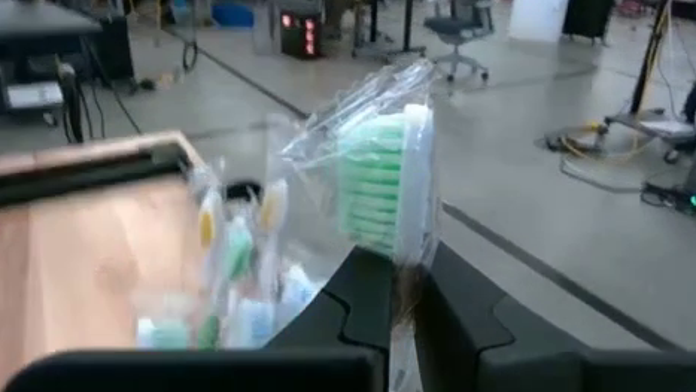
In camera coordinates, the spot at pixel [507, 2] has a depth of 6.83 m.
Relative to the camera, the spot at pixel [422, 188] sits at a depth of 0.09 m.
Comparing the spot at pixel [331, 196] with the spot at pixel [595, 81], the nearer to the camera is the spot at pixel [331, 196].
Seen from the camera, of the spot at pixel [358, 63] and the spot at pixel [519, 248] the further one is the spot at pixel [358, 63].
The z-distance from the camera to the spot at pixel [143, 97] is 3.69 m.
